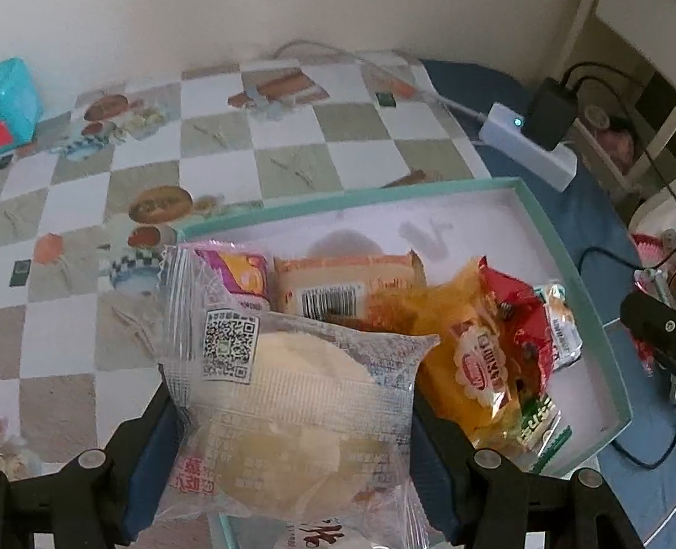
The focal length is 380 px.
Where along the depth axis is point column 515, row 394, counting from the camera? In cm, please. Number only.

18.9

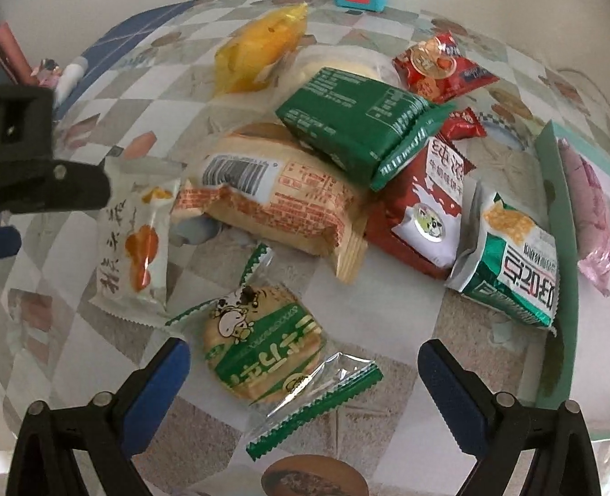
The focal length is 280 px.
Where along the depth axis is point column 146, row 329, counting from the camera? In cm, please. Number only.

12.9

